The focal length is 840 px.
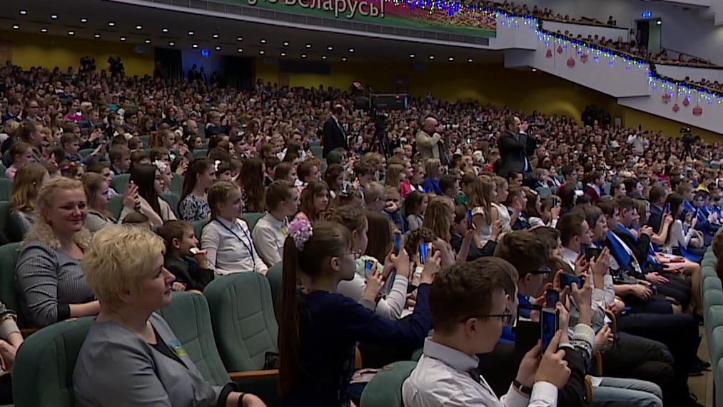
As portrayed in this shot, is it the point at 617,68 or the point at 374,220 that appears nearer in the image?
the point at 374,220

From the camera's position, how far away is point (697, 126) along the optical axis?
23.7 meters

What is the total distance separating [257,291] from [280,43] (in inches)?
830

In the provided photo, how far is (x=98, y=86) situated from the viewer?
54.4 feet

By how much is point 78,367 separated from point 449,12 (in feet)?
74.0

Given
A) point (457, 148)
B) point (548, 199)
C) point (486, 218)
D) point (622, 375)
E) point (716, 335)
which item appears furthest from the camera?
point (457, 148)

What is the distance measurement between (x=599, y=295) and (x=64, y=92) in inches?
515

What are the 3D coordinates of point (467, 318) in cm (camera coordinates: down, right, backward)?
(26, 24, -190)

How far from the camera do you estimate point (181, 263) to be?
149 inches

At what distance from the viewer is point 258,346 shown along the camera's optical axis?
3.23m

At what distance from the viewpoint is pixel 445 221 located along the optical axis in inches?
163

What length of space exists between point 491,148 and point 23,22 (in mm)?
12885

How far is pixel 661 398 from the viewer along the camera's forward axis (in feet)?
10.9

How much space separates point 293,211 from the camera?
14.6ft

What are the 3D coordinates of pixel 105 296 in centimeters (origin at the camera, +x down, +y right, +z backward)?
(23, -63, -206)

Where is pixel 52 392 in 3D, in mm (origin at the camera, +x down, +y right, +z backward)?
(447, -731, -1972)

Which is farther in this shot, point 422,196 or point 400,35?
point 400,35

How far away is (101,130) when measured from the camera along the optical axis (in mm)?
10684

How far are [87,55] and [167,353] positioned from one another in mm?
21838

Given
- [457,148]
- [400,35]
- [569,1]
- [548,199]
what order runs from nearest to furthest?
1. [548,199]
2. [457,148]
3. [400,35]
4. [569,1]

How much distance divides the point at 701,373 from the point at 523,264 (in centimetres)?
239

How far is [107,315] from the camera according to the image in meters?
2.08

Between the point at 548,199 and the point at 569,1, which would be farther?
the point at 569,1
